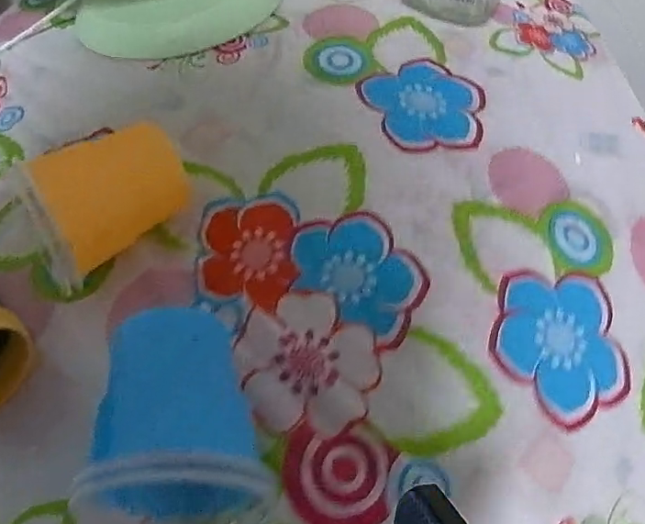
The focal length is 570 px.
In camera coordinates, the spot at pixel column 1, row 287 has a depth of 28.4 cm.
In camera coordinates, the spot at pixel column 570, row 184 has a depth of 32.6 cm.
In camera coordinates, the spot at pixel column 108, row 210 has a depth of 25.4 cm.
